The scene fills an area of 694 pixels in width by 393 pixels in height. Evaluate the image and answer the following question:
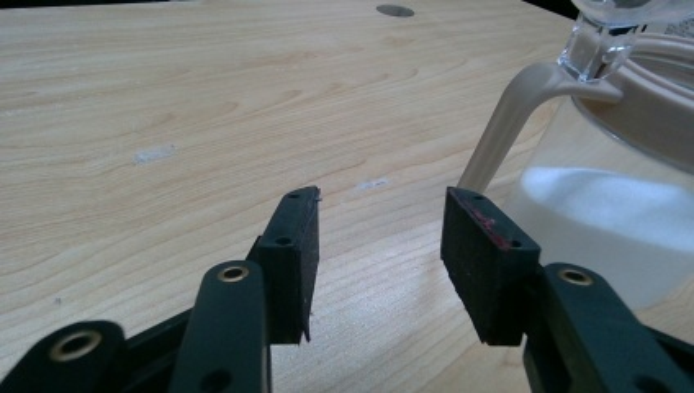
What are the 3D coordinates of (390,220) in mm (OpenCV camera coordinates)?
(22, 12, 185)

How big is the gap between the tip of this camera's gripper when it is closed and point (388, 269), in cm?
5.6

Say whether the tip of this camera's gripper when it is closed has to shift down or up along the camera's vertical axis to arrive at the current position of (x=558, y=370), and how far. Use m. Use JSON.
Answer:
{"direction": "down", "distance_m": 0.023}

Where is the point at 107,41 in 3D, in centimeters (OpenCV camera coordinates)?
(-20.4, -13.2, 29.9)

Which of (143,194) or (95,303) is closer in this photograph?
(95,303)

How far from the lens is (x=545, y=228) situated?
153 millimetres

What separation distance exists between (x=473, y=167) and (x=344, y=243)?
0.068m

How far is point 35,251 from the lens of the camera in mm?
150

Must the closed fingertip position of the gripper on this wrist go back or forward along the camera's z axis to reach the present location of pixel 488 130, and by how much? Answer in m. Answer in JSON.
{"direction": "forward", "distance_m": 0.025}

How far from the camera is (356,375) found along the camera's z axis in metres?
0.127

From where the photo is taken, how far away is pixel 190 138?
0.217m

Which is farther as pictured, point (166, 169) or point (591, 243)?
point (166, 169)

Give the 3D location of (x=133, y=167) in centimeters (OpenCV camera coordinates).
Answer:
(-11.7, -1.6, 19.3)

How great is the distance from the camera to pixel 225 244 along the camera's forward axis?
16.3cm

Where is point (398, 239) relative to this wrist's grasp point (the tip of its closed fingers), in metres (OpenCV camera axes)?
(0.016, 0.014, 0.062)

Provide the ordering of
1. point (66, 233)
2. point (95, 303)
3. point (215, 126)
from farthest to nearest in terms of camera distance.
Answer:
1. point (215, 126)
2. point (66, 233)
3. point (95, 303)

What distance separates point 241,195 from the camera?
0.612 feet

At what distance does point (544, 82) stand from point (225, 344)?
0.120 meters

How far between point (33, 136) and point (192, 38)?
0.551 ft

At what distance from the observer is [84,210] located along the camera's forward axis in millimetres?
169

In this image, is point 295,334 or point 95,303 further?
point 95,303

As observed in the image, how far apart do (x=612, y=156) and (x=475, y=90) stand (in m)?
0.200

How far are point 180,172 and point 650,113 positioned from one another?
0.667 feet

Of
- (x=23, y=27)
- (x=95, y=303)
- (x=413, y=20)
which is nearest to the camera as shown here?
(x=95, y=303)

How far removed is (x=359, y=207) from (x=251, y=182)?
60mm

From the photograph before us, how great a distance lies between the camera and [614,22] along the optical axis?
10.3 centimetres

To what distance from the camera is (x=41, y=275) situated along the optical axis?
0.143m
